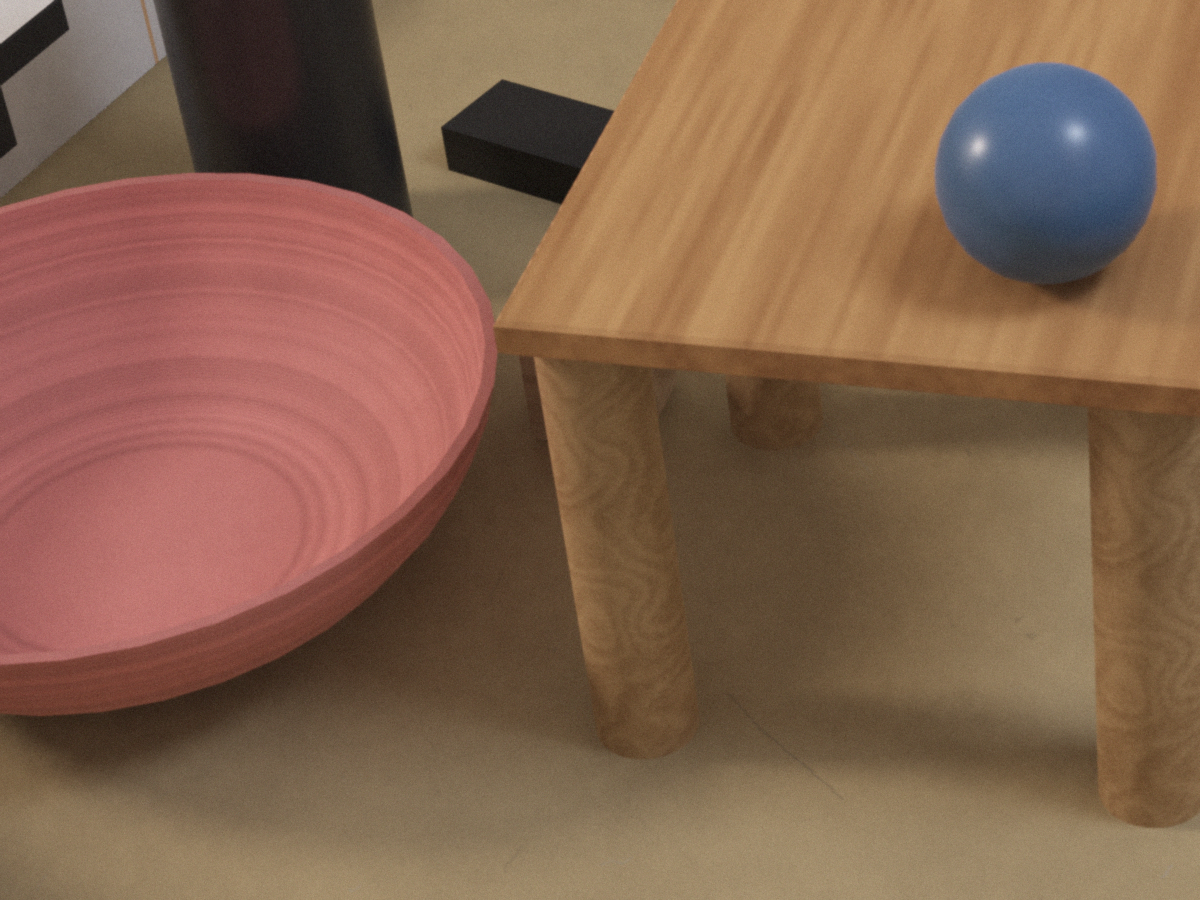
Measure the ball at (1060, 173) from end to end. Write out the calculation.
Physical size ≈ 3.9 cm
Opposite edges: (934, 173), (1156, 173)
Size in the image = 1156 - 934 = 222 px
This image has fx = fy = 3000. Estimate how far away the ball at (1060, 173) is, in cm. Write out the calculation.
Depth = focal length · physical size / size in the image = 3000 · 3.9 / 222 = 52.7 cm
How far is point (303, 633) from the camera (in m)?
0.62
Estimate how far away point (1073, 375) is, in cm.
52.7
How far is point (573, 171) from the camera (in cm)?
78.7
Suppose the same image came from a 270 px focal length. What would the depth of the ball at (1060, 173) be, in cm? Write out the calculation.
Depth = focal length · physical size / size in the image = 270 · 3.9 / 222 = 4.7 cm
